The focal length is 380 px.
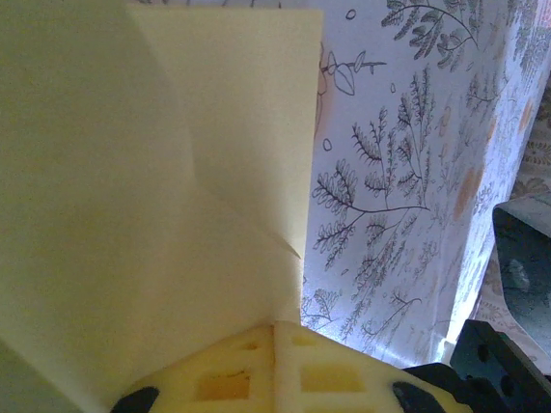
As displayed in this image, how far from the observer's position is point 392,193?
142 millimetres

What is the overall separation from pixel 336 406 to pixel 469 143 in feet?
0.686

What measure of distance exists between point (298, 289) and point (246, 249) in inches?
1.06

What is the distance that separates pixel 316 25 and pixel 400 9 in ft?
0.139

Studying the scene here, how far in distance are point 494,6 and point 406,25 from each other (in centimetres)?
10.7

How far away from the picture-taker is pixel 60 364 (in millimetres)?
52

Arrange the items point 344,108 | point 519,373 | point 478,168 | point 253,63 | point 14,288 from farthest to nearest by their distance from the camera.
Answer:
point 478,168 → point 519,373 → point 344,108 → point 253,63 → point 14,288

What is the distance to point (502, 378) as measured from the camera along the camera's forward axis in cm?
12.7

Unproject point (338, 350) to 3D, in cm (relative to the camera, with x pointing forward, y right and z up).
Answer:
(7.5, 1.2, -2.9)

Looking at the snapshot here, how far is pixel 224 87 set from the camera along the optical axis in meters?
0.061

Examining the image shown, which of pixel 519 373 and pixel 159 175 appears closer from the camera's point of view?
pixel 159 175

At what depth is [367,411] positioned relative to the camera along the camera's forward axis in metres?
0.059

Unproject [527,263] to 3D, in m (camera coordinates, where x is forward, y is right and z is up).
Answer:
(0.109, 0.072, -0.016)

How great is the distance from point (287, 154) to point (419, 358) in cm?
29.6

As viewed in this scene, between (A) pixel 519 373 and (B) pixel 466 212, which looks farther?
(B) pixel 466 212

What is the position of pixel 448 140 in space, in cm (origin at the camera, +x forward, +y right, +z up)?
(18.5, 8.4, 3.2)

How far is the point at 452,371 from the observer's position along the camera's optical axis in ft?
0.426

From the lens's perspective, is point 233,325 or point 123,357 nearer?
point 123,357

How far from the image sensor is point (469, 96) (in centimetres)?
19.3

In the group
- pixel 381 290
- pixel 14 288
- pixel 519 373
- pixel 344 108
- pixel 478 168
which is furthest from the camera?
pixel 478 168

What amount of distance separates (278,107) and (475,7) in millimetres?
135

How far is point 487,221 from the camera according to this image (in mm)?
422

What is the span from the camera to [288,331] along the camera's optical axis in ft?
0.277
